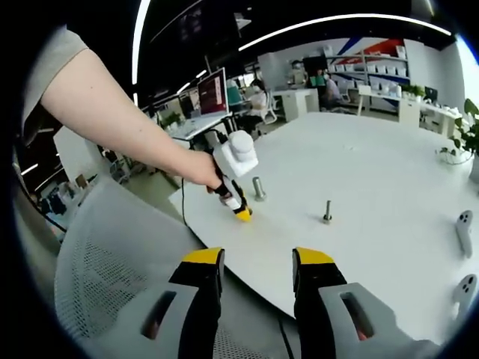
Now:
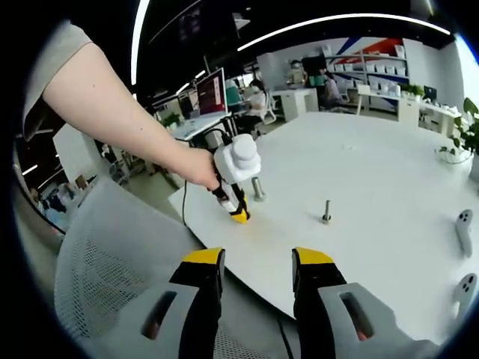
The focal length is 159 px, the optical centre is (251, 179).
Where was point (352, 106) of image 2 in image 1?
[352, 106]
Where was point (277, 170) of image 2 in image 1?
[278, 170]
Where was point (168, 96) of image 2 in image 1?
[168, 95]
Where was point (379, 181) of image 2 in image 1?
[380, 181]
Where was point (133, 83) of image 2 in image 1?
[134, 82]
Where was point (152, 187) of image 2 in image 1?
[152, 186]
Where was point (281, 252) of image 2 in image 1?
[281, 252]
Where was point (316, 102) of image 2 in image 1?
[316, 103]
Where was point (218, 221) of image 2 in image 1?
[220, 220]
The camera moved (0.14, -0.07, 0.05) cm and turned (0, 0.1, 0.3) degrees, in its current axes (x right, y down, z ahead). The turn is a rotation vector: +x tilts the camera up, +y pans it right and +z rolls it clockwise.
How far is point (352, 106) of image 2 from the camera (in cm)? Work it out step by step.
In image 1: (352, 106)
Lens distortion: too large to triangulate
Depth ≈ 365.4 cm
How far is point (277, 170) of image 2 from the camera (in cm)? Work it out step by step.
In image 1: (278, 170)
Lens distortion: small
With the camera's turn undone = (278, 170) rotated by (0, -0.1, -0.3) degrees = (278, 170)
Shift in x = 278 − 277 = 1 px, too small to triangulate
Depth ≈ 52.9 cm
